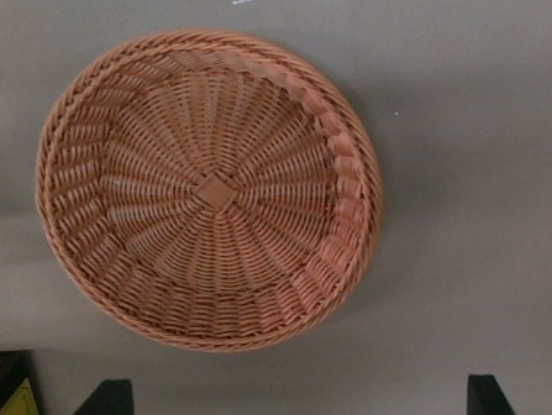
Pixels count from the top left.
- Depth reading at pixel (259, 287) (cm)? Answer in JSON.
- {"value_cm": 56.3}
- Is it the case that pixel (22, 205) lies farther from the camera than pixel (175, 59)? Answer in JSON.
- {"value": true}
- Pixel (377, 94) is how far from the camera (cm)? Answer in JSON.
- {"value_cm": 50.3}
